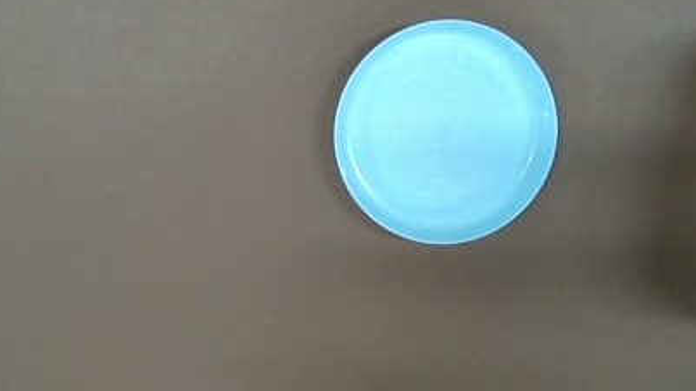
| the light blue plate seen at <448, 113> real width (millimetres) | 184 |
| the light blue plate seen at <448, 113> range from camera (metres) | 0.564 |
